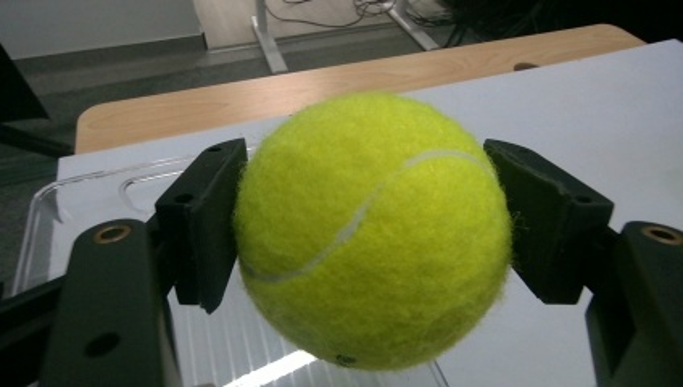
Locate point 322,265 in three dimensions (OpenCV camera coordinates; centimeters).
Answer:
(-0.4, 1.5, 7.2)

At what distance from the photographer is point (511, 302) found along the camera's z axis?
0.787 ft

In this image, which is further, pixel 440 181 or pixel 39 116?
pixel 39 116

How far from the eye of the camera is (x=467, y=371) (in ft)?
0.69

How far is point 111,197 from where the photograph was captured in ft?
0.69

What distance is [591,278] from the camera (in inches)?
3.04

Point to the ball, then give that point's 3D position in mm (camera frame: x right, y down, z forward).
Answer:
(371, 231), at (6, 7, 69)

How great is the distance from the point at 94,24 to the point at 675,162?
6.293ft

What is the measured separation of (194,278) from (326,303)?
31 mm

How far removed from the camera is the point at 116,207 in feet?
0.71

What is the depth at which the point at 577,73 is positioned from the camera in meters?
0.45

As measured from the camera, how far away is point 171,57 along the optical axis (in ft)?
5.23

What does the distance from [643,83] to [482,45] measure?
0.679ft

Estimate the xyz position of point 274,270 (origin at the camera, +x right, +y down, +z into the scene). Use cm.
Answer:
(-1.5, 1.7, 7.9)

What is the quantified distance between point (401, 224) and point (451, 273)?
0.01 m

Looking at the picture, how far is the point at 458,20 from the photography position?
6.411 ft

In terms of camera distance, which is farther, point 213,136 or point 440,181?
point 213,136

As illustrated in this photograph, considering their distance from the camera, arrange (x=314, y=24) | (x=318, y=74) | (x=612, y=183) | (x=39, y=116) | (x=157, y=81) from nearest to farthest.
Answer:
(x=612, y=183) → (x=318, y=74) → (x=39, y=116) → (x=157, y=81) → (x=314, y=24)
